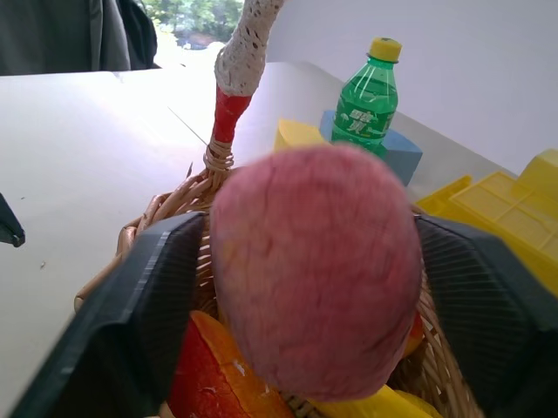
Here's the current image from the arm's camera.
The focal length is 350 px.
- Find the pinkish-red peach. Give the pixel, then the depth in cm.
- (316,261), 8.1 cm
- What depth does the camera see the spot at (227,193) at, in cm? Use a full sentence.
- Relative to the camera, the spot at (227,193) sits at a depth of 9.9 cm.
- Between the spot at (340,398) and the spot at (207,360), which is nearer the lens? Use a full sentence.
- Comparing the spot at (207,360) with the spot at (340,398), the nearer to the camera is the spot at (340,398).
